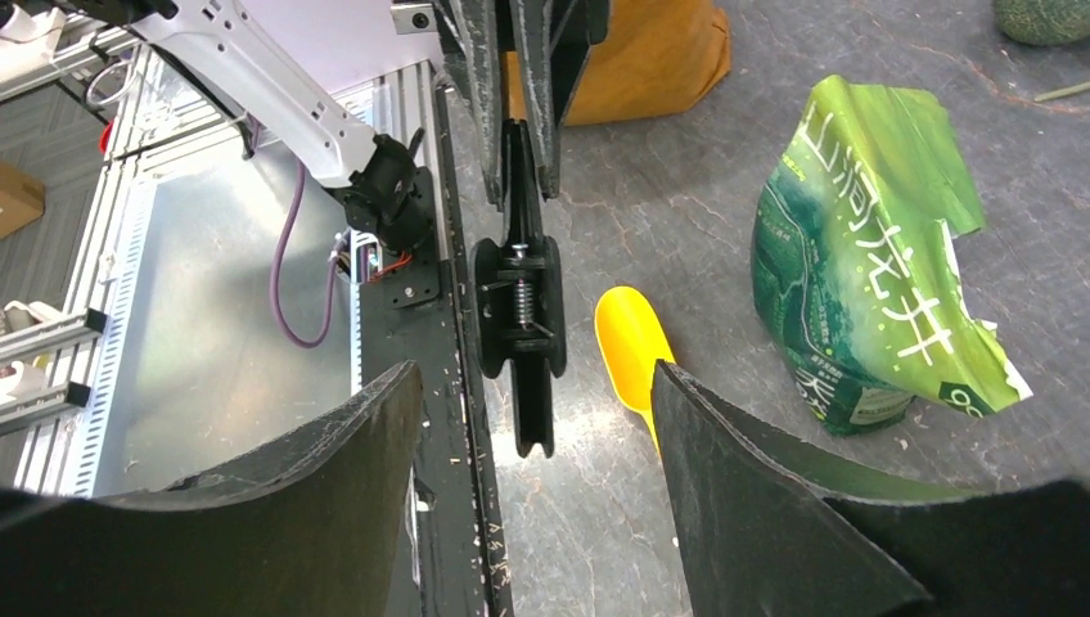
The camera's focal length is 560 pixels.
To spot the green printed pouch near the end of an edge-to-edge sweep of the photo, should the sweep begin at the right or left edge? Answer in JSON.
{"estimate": "left"}
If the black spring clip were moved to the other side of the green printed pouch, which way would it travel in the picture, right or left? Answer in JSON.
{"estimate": "right"}
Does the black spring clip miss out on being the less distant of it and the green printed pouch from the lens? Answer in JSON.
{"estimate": "no"}
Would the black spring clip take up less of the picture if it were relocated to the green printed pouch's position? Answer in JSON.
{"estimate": "yes"}
